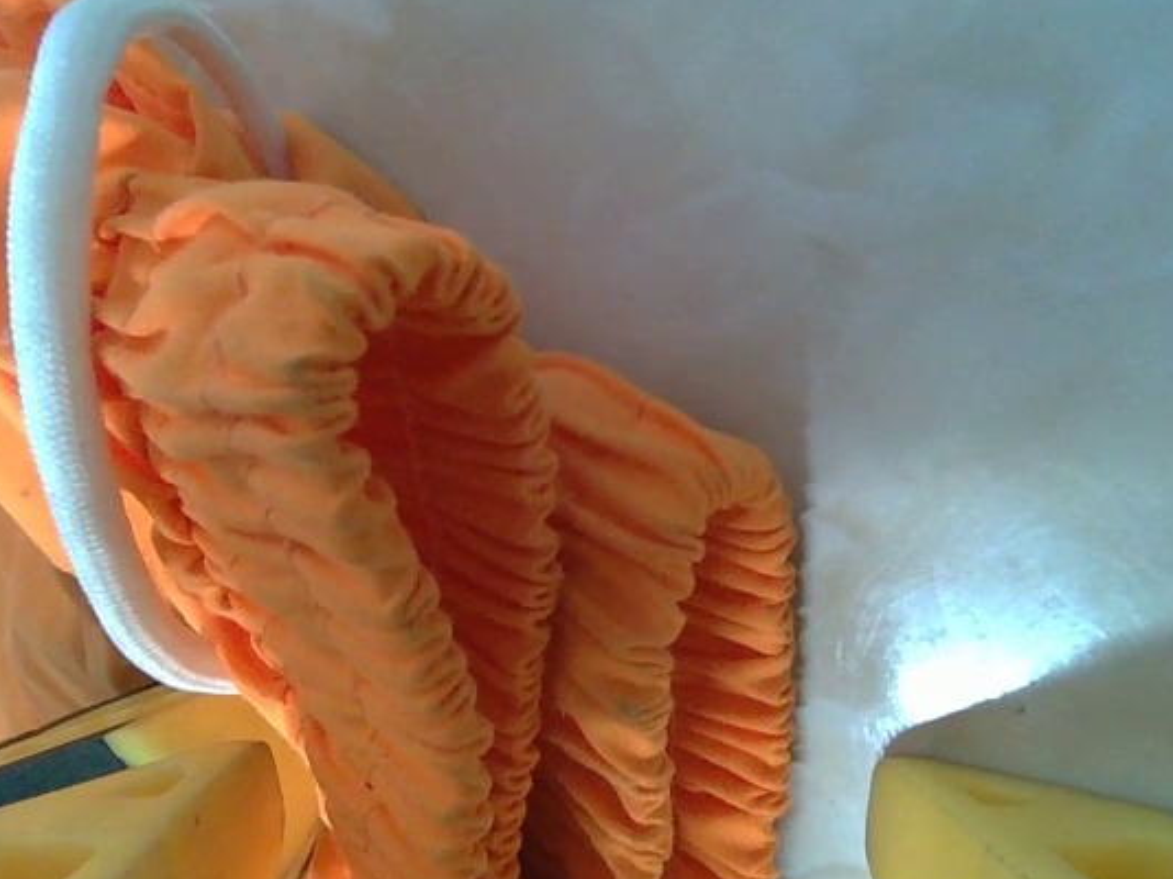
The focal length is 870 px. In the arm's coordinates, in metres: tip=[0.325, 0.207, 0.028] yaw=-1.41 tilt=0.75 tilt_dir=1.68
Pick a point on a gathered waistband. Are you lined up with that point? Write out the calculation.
Gathered waistband: pixel (541, 649)
Going straight down, the gripper lands at: (588, 784)
Error right in the image ~ 0.000 m
Error up in the image ~ 0.022 m
Image right, in the arm's axes = (cos(yaw), sin(yaw)) = (cos(-1.41), sin(-1.41)) = (0.160, -0.987)
Image up, in the arm's axes = (-sin(yaw), cos(yaw)) = (0.987, 0.160)
Move = error right * image right + error up * image up = 0.000 * (0.160, -0.987) + 0.022 * (0.987, 0.160) = (0.022, 0.004) m
New position = tip + move = (0.325, 0.207) + (0.022, 0.004) = (0.347, 0.211) m
Distance to move = sqrt(0.022**2 + 0.004**2) = 0.022 m
Lined up (within 0.02 m)? 0.022 >= 0.02, so no
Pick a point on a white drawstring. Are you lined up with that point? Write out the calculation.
White drawstring: pixel (45, 361)
Going straight down, the gripper lands at: (588, 784)
Error right in the image ~ -0.030 m
Error up in the image ~ 0.050 m
Image right, in the arm's axes = (cos(yaw), sin(yaw)) = (cos(-1.41), sin(-1.41)) = (0.160, -0.987)
Image up, in the arm's axes = (-sin(yaw), cos(yaw)) = (0.987, 0.160)
Move = error right * image right + error up * image up = -0.030 * (0.160, -0.987) + 0.050 * (0.987, 0.160) = (0.045, 0.038) m
New position = tip + move = (0.325, 0.207) + (0.045, 0.038) = (0.370, 0.245) m
Distance to move = sqrt(0.045**2 + 0.038**2) = 0.059 m
Lined up (within 0.02 m)? 0.059 >= 0.02, so no
